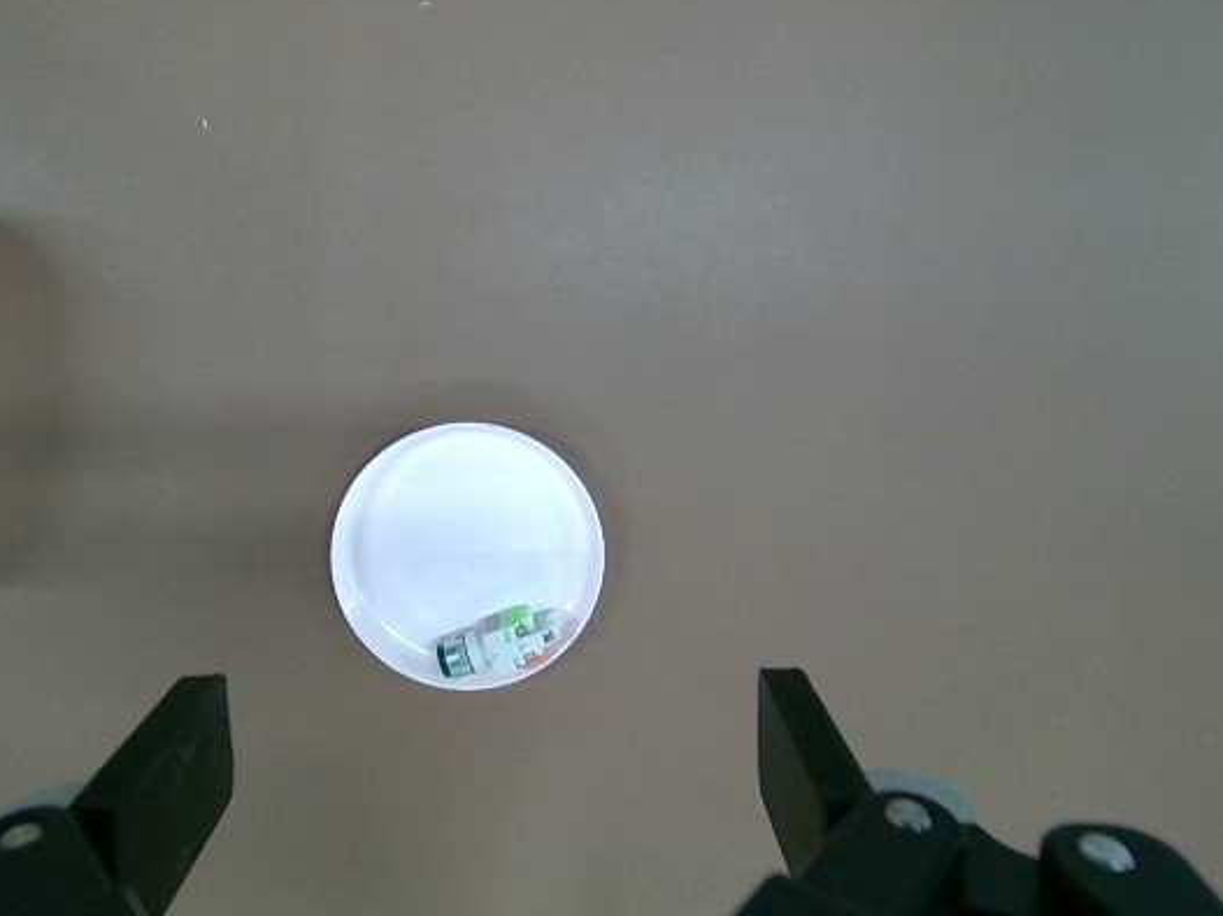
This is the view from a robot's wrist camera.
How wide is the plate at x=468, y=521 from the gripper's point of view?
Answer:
0.186m
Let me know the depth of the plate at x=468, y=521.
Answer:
0.621m
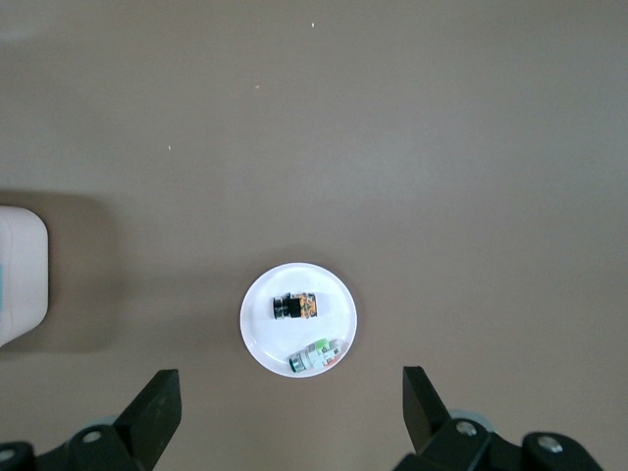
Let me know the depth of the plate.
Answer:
0.617m
